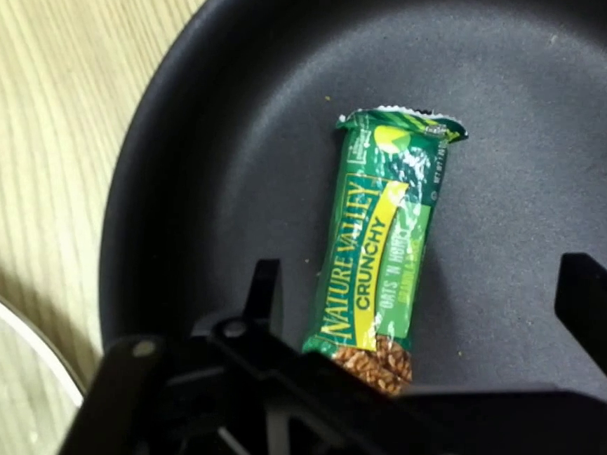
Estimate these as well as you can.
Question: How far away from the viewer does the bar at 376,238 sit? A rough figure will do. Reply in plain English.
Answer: The bar at 376,238 appears at a camera distance of 20 cm.

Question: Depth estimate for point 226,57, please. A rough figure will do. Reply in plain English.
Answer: The estimated depth of point 226,57 from the camera is 19 cm.

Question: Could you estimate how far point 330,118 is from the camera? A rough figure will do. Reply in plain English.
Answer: From the viewpoint of this photo, point 330,118 is 22 cm away.

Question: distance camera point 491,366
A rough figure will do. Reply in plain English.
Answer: The range from the camera to point 491,366 is 22 cm.

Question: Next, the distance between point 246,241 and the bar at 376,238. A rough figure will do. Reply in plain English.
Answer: A string stretched from point 246,241 to the bar at 376,238 would measure 6 cm.

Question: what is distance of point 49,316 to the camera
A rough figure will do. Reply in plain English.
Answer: From the lens, point 49,316 is about 23 cm away.

